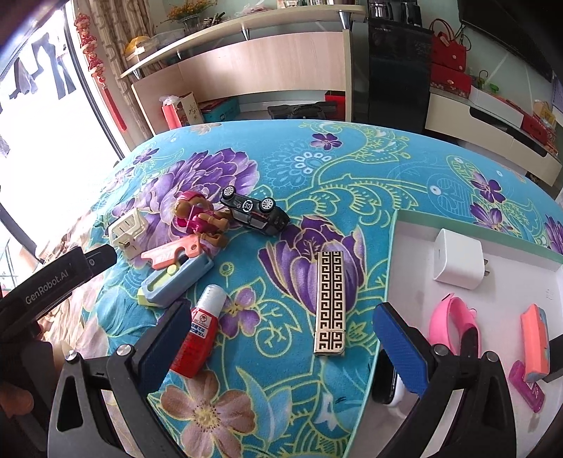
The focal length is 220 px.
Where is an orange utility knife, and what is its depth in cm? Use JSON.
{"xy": [174, 252], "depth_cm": 17.8}
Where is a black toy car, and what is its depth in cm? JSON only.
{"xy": [255, 210], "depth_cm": 18.2}
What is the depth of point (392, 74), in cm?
70.9
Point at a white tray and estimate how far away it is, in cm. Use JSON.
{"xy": [415, 254], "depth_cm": 16.0}
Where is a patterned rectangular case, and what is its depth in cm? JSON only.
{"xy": [331, 307], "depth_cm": 13.9}
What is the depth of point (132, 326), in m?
0.16
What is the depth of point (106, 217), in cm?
25.2
